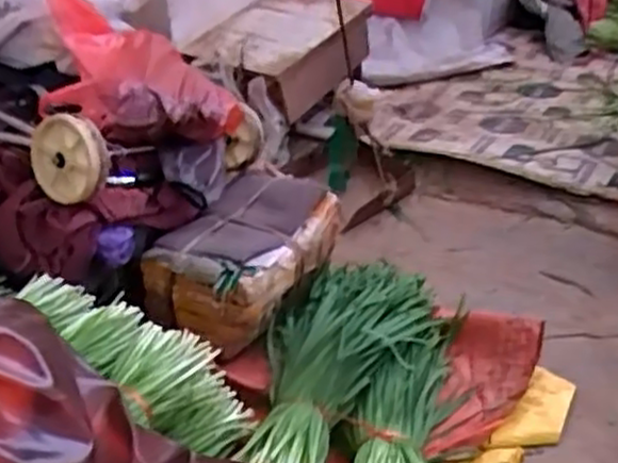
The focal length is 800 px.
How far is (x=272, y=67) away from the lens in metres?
1.845

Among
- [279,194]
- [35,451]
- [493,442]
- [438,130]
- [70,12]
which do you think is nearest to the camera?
[35,451]

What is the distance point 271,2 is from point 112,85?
95.8 centimetres

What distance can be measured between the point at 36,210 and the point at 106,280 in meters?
0.154

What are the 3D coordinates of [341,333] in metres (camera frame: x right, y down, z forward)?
(0.050, 0.158, 1.234)

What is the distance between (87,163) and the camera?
46.56 inches

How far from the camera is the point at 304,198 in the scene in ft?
4.766

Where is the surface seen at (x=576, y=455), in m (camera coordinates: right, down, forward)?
(0.395, 0.330, 1.162)

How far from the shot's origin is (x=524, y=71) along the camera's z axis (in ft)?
8.707

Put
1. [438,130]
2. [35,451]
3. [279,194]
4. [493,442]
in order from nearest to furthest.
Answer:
1. [35,451]
2. [493,442]
3. [279,194]
4. [438,130]

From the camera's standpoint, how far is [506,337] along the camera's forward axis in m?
1.319

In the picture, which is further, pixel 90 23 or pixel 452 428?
pixel 90 23

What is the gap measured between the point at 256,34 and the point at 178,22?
1.100ft

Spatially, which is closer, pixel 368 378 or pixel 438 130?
pixel 368 378

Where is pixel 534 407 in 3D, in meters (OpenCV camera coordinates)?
(0.356, 0.278, 1.246)

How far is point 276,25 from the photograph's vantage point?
203.9 centimetres

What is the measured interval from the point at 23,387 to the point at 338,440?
2.966 feet

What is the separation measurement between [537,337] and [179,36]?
3.309 ft

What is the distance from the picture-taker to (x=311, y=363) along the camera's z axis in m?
1.202

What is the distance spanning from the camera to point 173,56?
1.517 metres

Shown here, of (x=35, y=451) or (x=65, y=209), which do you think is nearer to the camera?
(x=35, y=451)

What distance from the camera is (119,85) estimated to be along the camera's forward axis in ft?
4.042

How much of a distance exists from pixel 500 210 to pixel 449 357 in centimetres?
64.5
